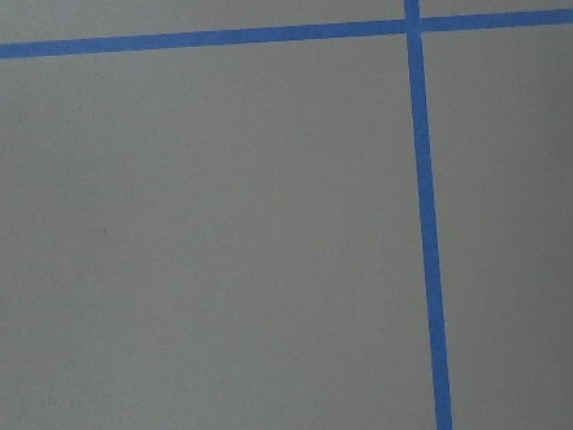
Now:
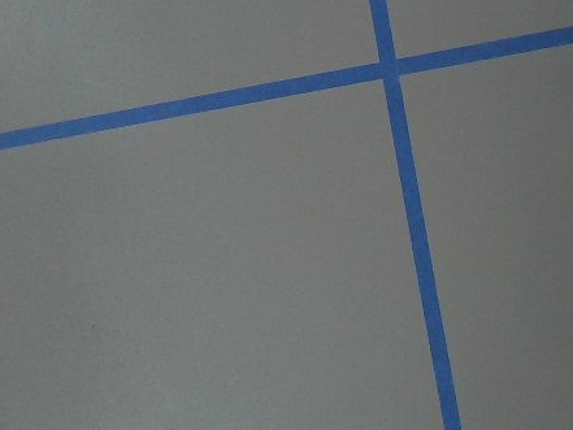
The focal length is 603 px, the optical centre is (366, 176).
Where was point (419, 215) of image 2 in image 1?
[426, 159]
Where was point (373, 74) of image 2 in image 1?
[398, 28]
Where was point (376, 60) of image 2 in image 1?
[401, 16]
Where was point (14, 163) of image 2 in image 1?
[48, 70]
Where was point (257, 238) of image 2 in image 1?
[273, 165]
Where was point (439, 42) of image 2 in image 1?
[460, 7]
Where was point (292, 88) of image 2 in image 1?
[323, 33]
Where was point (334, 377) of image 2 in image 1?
[331, 305]
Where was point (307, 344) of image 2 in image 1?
[309, 271]
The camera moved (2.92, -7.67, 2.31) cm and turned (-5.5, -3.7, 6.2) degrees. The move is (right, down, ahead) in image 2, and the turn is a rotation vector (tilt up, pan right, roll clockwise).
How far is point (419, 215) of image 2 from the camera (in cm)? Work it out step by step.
Same point in image 1: (426, 159)
Lens distortion: small
With the camera's turn undone = (426, 159) rotated by (5.5, 3.7, -6.2) degrees = (461, 92)
Shift in y = 92 − 215 = -123 px
Pixels from centre = 92 − 176 = -84 px
Depth = (focal length × move down − pixels from centre × move ahead) ÷ shift = (603 × (-7.67) − (-84) × 2.31) ÷ (-123) = (-4625.01 − (-194.04)) ÷ (-123) = -4430.97 ÷ (-123) = 36.0 cm
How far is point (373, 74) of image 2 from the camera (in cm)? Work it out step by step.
Same point in image 1: (398, 28)
Lens distortion: small
With the camera's turn undone = (398, 28) rotated by (5.5, 3.7, -6.2) degrees = (419, -41)
Shift in y = -41 − 74 = -115 px
Pixels from centre = -41 − 176 = -217 px
Depth = (focal length × move down − pixels from centre × move ahead) ÷ shift = (603 × (-7.67) − (-217) × 2.31) ÷ (-115) = (-4625.01 − (-501.27)) ÷ (-115) = -4123.74 ÷ (-115) = 35.9 cm
